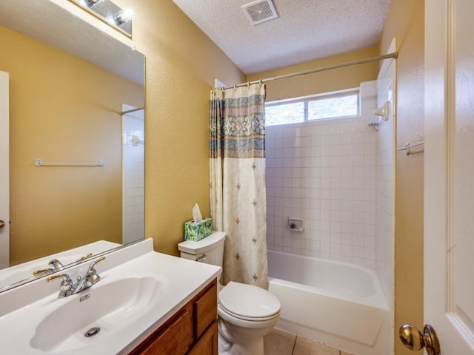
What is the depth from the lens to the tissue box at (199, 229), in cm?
157.4
